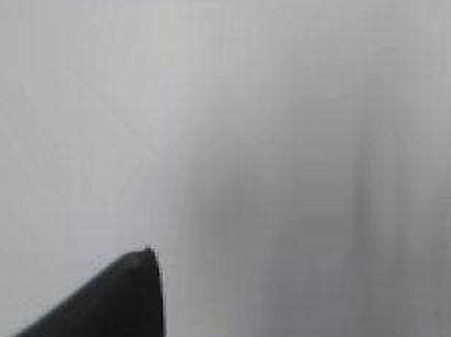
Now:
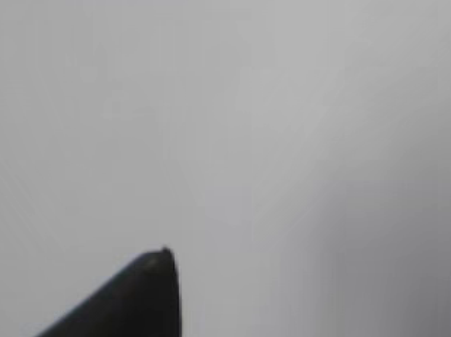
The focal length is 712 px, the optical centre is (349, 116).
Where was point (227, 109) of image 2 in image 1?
out of view
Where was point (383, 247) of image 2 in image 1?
out of view
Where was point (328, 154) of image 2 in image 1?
out of view
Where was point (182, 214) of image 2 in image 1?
out of view
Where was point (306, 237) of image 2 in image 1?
out of view
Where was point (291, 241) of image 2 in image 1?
out of view
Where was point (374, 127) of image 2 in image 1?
out of view
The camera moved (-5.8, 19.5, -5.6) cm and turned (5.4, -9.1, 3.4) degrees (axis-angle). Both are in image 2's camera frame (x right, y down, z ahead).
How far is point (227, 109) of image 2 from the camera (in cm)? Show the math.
Match in image 1: out of view, so can't triangulate
Depth by eye ≈ 33.1 cm
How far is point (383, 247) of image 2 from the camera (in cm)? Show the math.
Match in image 1: out of view, so can't triangulate
Depth by eye ≈ 32.4 cm
